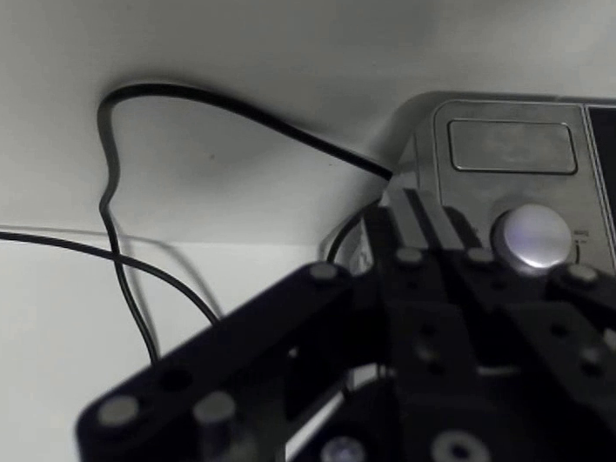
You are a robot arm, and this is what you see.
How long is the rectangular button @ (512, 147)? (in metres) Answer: about 0.059 metres
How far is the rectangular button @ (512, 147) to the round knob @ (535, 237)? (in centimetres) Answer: about 4.9 centimetres
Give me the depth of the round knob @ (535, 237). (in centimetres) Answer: about 25.5 centimetres
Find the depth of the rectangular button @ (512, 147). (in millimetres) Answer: about 285 millimetres
